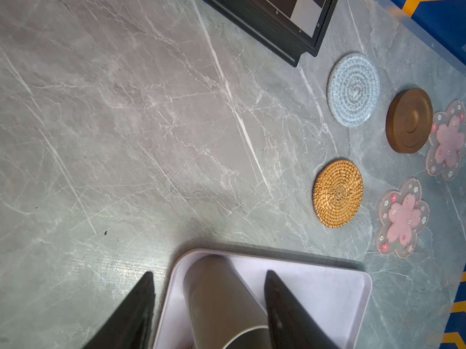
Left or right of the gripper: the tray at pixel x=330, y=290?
Right.

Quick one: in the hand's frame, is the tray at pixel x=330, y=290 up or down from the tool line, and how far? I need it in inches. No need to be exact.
10 inches down.

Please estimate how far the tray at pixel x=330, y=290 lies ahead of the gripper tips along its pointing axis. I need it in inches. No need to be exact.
About 6 inches.

